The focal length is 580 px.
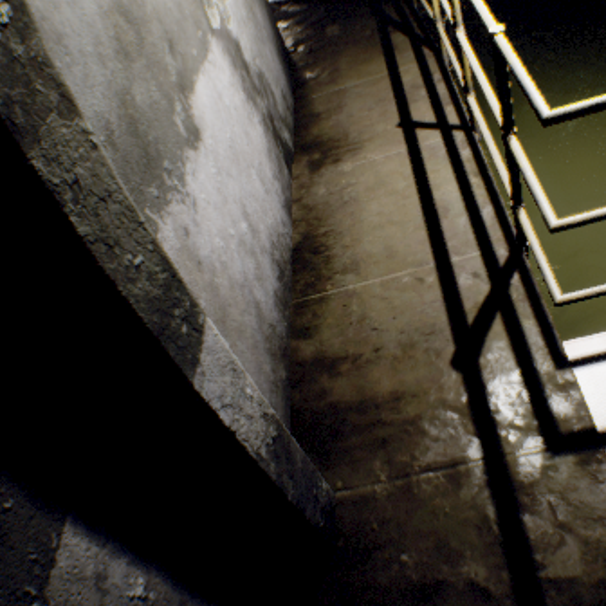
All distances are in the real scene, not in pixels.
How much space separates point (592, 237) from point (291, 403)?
9.23 feet

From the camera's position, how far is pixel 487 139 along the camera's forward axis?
3.43 meters

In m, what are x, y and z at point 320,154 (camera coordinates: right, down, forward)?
(0.16, -1.17, 4.51)

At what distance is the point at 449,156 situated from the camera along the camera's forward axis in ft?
12.8

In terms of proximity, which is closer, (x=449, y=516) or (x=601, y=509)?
(x=601, y=509)

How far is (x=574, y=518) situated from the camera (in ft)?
7.04

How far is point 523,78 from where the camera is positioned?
2020 mm

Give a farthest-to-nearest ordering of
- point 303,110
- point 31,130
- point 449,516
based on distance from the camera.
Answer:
1. point 303,110
2. point 449,516
3. point 31,130

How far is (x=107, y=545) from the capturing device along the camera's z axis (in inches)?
57.0

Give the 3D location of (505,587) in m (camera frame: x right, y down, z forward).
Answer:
(0.76, 1.05, 2.10)

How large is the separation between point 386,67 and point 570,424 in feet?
12.5

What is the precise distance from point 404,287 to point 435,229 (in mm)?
486

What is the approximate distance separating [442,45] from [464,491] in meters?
3.89

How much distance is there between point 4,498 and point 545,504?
1892 millimetres

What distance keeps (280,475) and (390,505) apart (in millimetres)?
690

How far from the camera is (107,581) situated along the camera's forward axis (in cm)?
142

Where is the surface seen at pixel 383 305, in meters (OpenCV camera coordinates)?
(0.47, 0.01, 3.23)

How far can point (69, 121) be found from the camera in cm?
122

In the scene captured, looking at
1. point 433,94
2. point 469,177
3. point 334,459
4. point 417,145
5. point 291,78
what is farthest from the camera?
point 291,78

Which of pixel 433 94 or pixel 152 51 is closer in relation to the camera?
pixel 152 51

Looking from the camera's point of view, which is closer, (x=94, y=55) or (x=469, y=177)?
(x=94, y=55)

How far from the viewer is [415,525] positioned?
2.37 metres

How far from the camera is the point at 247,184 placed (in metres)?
3.25
